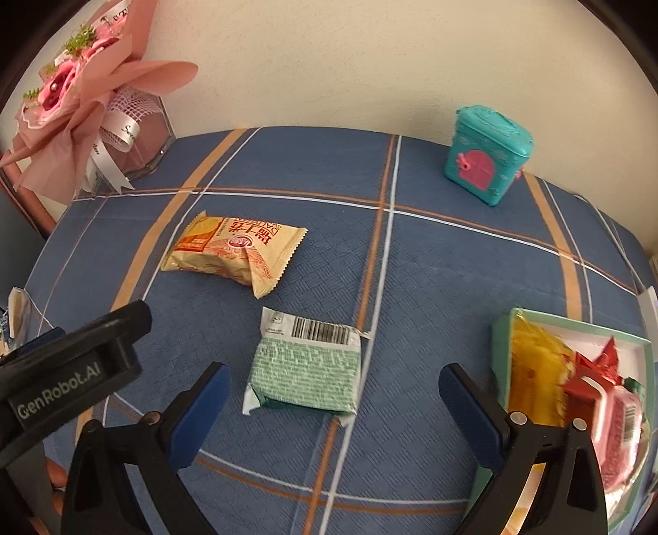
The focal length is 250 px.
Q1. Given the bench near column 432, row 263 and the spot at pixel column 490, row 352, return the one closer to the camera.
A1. The closer one is the spot at pixel column 490, row 352.

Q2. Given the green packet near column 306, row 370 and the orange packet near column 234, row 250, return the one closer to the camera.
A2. The closer one is the green packet.

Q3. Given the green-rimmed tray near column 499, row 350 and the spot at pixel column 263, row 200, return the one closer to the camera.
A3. The closer one is the green-rimmed tray near column 499, row 350.

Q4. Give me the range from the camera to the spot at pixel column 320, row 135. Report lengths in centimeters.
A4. About 28.2 cm from the camera.

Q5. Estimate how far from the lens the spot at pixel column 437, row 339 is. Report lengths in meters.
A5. The camera is 0.161 m from the spot at pixel column 437, row 339.

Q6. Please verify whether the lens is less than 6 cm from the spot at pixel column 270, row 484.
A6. Nope

